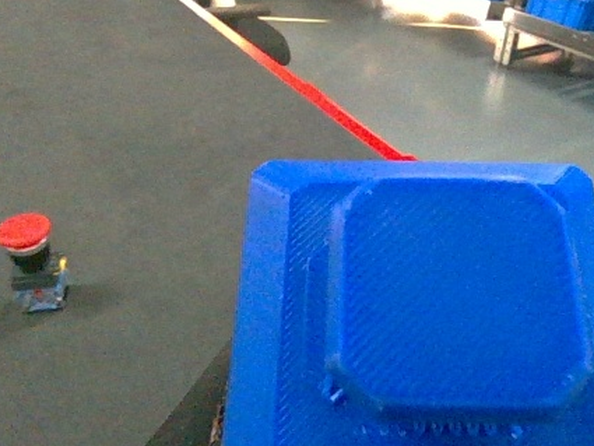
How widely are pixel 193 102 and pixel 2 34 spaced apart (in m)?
0.47

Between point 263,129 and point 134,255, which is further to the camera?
point 263,129

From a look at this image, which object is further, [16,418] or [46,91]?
[46,91]

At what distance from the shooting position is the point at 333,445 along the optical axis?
60mm

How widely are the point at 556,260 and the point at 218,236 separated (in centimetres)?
52.8

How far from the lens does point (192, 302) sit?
0.50m

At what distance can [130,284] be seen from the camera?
0.52 metres

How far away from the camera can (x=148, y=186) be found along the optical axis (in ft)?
2.16

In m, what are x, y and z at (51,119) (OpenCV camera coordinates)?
(-0.332, -0.141, 0.800)

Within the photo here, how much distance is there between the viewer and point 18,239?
44.4 centimetres

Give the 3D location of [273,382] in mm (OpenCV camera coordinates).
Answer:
(-3, 17, 63)

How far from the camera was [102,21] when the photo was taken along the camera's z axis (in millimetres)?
1148

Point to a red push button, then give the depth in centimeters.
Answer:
[30, 260], 45.8 centimeters

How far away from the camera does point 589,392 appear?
0.06 m

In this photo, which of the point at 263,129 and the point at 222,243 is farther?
the point at 263,129

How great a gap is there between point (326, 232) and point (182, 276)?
0.48m

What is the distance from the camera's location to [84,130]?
2.538 ft

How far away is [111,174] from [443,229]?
664mm
